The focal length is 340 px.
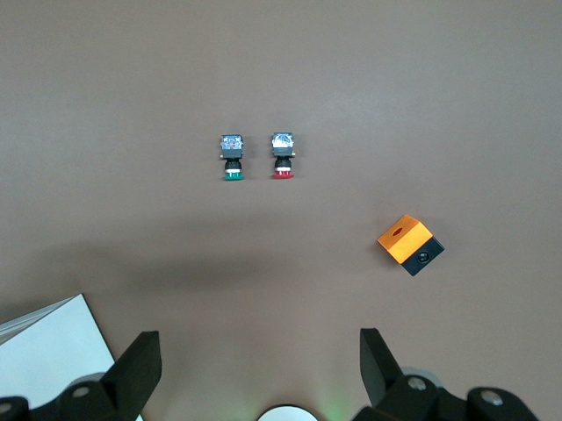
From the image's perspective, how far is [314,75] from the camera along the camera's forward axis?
0.59 meters

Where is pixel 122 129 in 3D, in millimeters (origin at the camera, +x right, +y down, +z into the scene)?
(-294, -152, 620)

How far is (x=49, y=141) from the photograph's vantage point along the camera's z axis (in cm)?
62.8

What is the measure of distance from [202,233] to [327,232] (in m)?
0.24

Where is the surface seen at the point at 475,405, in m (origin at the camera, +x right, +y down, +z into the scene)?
(0.054, 0.054, 0.094)

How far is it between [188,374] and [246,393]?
0.13 m

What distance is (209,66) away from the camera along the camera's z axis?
1.954 feet

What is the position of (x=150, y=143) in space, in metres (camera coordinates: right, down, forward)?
(-0.243, -0.126, 0.623)

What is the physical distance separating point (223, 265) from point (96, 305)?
277 mm

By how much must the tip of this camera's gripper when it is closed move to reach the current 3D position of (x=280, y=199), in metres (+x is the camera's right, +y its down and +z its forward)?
(0.006, -0.083, 0.469)

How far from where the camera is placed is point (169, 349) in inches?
27.30

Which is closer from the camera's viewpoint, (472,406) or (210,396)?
(472,406)

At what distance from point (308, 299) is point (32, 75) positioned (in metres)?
0.66

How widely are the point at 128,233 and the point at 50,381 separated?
267 millimetres

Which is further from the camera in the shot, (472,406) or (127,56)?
(127,56)

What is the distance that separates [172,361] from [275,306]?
24.8 cm

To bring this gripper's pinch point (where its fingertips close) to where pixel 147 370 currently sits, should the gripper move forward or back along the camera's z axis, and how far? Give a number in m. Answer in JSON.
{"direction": "back", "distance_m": 0.028}

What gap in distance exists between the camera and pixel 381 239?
62.5 centimetres

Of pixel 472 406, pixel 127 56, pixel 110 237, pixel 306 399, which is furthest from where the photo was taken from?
pixel 306 399

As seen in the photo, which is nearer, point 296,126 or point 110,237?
point 296,126

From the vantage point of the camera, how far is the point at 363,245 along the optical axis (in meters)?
0.64

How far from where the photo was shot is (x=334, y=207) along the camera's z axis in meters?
0.63

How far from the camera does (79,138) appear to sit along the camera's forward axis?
24.61 inches

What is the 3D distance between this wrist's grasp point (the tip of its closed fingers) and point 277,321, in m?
0.54

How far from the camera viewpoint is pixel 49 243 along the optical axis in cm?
66.2

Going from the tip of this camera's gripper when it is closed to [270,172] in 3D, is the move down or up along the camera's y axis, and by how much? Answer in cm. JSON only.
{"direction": "up", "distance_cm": 13.2}

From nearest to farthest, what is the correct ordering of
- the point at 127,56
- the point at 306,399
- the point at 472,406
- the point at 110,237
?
the point at 472,406 → the point at 127,56 → the point at 110,237 → the point at 306,399
